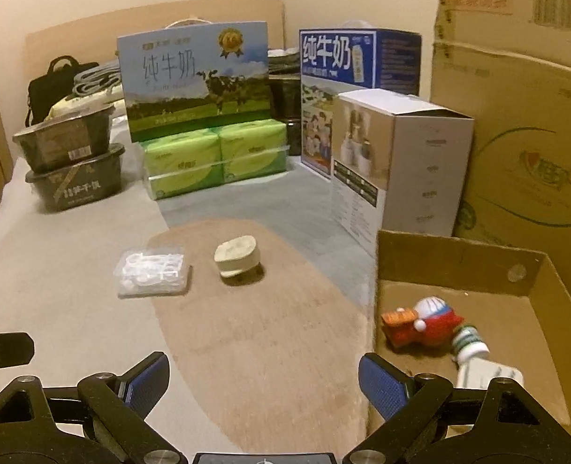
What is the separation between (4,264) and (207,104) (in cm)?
44.2

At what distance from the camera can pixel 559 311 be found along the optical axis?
27.3 centimetres

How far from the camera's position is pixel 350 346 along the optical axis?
305 millimetres

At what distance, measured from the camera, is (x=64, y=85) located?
119.9 cm

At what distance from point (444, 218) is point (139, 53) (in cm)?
53.7

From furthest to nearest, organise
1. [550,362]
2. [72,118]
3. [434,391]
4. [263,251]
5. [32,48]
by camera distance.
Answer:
[32,48], [72,118], [263,251], [550,362], [434,391]

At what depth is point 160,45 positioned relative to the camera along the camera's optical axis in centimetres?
51.2

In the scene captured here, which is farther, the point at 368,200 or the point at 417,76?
the point at 417,76

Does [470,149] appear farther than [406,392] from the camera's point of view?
Yes

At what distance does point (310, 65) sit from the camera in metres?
0.584

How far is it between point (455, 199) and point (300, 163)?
358 mm

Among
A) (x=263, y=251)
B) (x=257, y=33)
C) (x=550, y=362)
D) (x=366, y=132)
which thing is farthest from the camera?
(x=257, y=33)

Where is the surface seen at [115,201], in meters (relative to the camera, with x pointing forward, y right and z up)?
(0.585, -0.307, 0.062)

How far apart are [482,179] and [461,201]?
0.049 metres

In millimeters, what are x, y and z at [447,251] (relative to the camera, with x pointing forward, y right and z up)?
(347, 174, -16)

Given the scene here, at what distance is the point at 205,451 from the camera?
21.4 cm

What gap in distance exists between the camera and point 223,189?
60.2 cm

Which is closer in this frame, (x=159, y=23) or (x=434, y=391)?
(x=434, y=391)

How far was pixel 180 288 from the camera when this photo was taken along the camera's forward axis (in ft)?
1.205

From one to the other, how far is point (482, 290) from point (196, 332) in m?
0.318

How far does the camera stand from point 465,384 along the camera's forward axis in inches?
9.12

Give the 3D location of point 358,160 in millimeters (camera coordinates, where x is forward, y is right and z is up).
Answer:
(412, 88, 86)

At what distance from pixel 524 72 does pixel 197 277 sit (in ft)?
1.466
